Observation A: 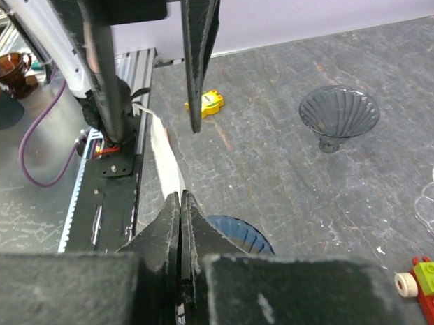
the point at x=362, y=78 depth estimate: 0.621 metres
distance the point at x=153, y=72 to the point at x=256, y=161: 0.374 metres
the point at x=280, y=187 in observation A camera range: 0.501 metres
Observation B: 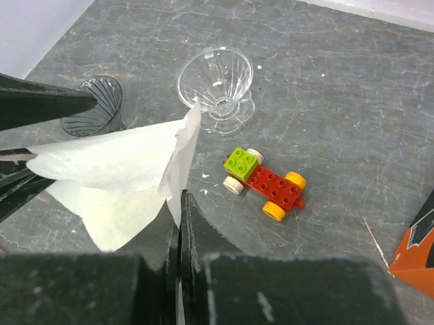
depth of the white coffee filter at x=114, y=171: 0.132 metres
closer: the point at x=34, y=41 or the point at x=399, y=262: the point at x=399, y=262
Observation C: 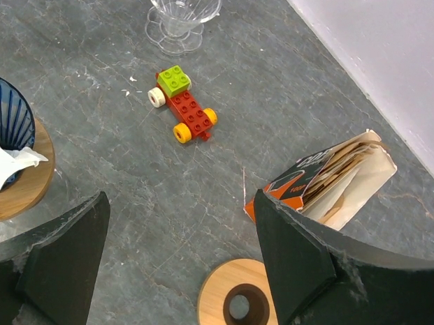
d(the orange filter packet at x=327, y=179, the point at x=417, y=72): 0.312 metres
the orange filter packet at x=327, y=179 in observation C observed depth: 0.354 metres
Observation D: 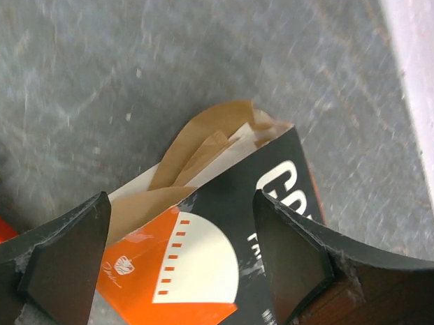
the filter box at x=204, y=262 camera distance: 0.154 metres
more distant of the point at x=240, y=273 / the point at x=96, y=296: the point at x=96, y=296
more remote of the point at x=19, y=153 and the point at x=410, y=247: the point at x=410, y=247
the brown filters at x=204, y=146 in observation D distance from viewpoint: 0.183 metres
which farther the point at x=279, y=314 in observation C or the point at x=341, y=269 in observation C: the point at x=279, y=314 in observation C
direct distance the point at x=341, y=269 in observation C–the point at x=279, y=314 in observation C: 0.055 metres
